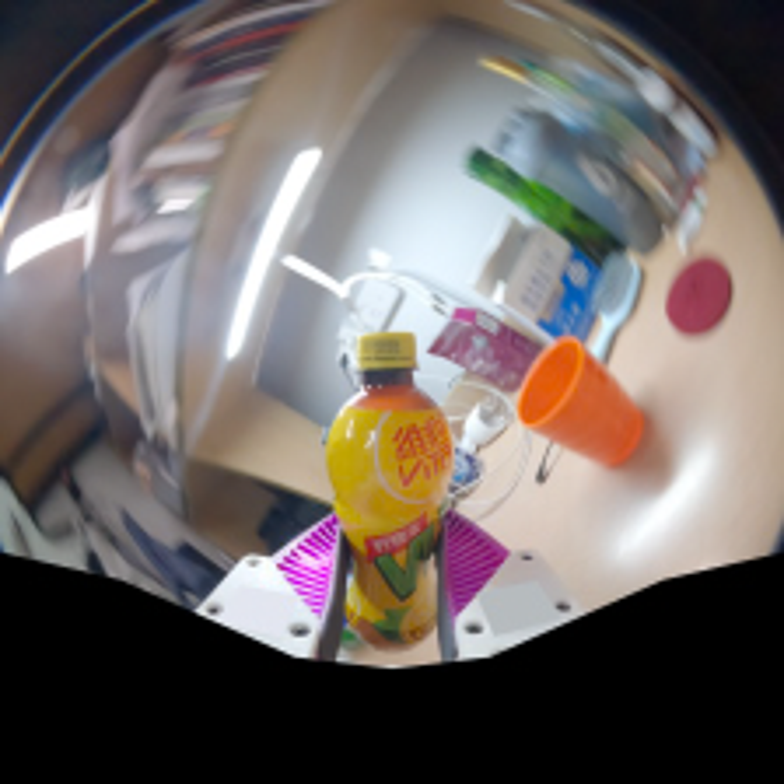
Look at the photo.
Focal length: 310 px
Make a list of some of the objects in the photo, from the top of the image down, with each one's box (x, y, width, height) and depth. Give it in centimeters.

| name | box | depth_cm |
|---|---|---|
| green packet | [466, 147, 157, 119] | 31.0 |
| blue and white box | [476, 217, 126, 123] | 31.5 |
| white cable | [343, 273, 98, 39] | 59.7 |
| white power strip | [354, 280, 48, 52] | 62.0 |
| purple box | [427, 308, 115, 84] | 41.1 |
| orange plastic cup | [518, 336, 126, 130] | 17.1 |

